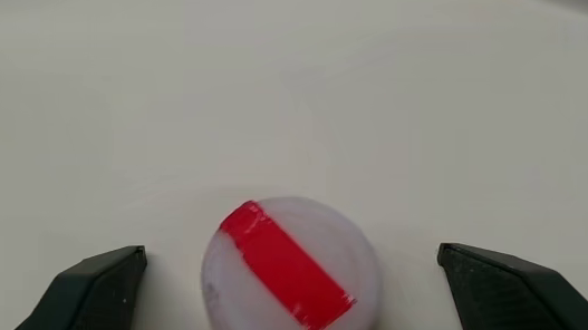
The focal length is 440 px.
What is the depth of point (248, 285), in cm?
8.6
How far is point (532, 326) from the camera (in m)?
0.068
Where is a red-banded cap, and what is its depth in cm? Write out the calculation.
Position in the image: (290, 289)
Endpoints: (204, 292), (379, 292)
Apparent size = 379 - 204 = 175 px
Real size ≈ 3.6 cm
Depth = focal length * real size / apparent size = 440 * 3.6 / 175 = 9.1 cm
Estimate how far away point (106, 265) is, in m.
0.078
